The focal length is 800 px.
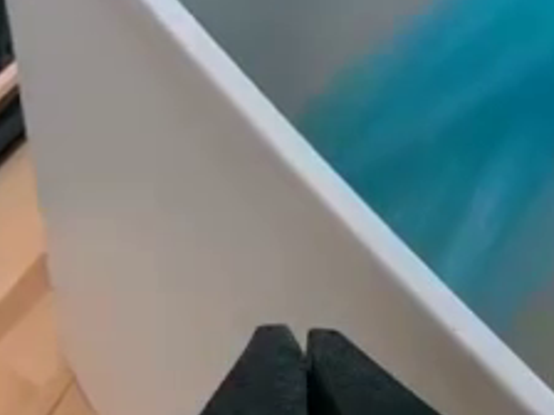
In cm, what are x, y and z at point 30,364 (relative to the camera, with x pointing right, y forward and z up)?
(-12.1, 38.6, -7.7)

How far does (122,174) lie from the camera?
0.637 ft

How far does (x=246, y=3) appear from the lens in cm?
29.4

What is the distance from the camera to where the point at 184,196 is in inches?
6.61

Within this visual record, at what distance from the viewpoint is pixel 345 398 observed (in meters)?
0.083

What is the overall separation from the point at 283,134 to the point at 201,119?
2.2 centimetres

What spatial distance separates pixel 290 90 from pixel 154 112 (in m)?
0.172

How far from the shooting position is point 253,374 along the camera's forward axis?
0.290 feet

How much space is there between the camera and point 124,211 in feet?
0.677

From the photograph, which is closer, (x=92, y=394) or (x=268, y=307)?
(x=268, y=307)

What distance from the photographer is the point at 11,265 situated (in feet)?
1.357

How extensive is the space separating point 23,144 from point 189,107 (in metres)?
0.343

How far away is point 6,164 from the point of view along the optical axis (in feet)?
1.473

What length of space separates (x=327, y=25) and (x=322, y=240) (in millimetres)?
193

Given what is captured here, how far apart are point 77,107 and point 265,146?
0.086 m

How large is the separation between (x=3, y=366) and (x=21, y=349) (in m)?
0.012

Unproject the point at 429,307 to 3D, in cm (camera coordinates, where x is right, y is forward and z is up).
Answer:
(2.2, 11.5, -1.4)

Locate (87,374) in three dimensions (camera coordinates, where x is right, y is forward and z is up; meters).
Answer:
(-0.083, 0.347, -0.073)

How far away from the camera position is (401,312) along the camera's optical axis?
0.121 metres
